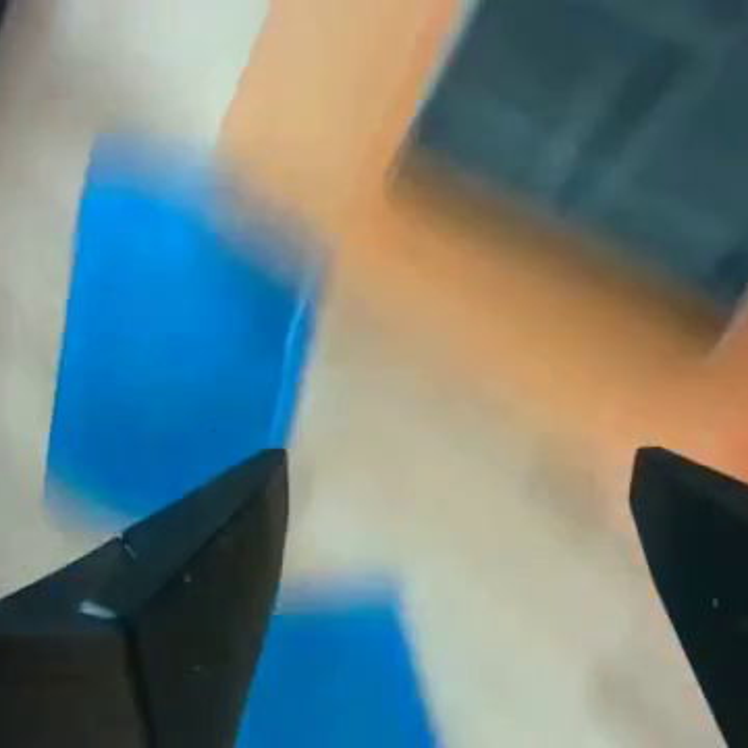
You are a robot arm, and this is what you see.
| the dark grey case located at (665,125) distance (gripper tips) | 15.5 centimetres. |
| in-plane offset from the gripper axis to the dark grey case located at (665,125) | Right 6.7 centimetres / up 5.5 centimetres. |
